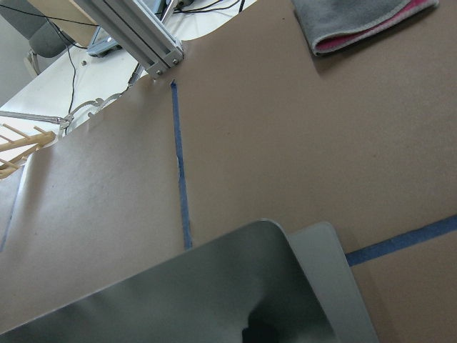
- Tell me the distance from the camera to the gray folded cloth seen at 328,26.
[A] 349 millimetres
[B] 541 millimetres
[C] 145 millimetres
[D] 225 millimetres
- A
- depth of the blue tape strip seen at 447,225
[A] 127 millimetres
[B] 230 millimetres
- B
